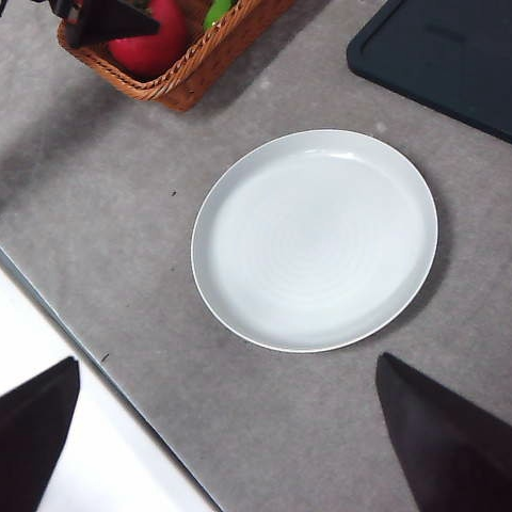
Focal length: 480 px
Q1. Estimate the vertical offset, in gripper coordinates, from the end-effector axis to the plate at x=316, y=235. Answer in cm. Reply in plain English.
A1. The gripper's vertical error to the plate at x=316, y=235, expressed in its own frame, is 5 centimeters down.

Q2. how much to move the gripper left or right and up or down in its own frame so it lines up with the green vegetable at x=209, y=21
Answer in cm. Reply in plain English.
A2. The in-plane displacement from the gripper axis to the green vegetable at x=209, y=21 amounts to 2 centimeters to the left and 11 centimeters up.

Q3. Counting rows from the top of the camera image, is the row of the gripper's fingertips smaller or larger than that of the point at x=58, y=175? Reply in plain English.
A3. The row number is larger for the gripper's fingertips.

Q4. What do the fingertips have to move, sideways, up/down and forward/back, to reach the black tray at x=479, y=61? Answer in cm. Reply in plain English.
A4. Relative to the jaws and in their own frame, the black tray at x=479, y=61 is 20 centimeters to the right, 8 centimeters up and 31 centimeters forward.

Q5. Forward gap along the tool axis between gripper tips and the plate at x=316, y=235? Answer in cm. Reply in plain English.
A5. Depth-wise, along the approach, the plate at x=316, y=235 lies in front of the fingers by 25 centimeters.

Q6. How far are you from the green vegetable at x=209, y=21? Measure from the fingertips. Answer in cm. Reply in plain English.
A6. From the end effector fingertips to the green vegetable at x=209, y=21 it is 42 centimeters.

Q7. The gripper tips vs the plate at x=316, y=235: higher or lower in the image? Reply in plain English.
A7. In the image, the gripper tips appear lower than the plate at x=316, y=235.

